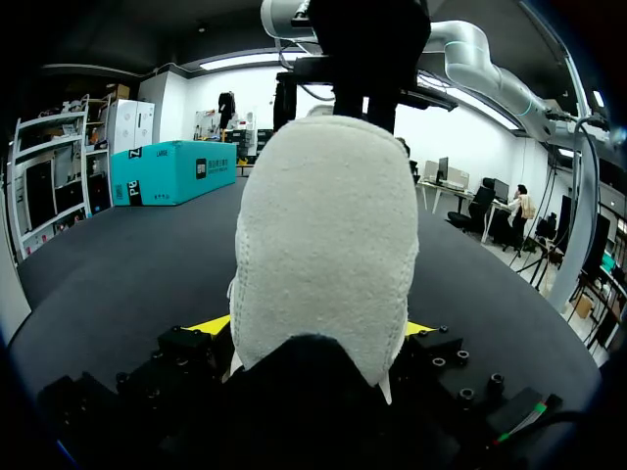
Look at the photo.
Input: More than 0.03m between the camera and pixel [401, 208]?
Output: Yes
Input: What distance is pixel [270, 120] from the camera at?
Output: Estimated at 2.82m.
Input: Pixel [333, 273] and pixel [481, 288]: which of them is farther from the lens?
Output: Pixel [481, 288].
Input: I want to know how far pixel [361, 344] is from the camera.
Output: Estimated at 0.06m.
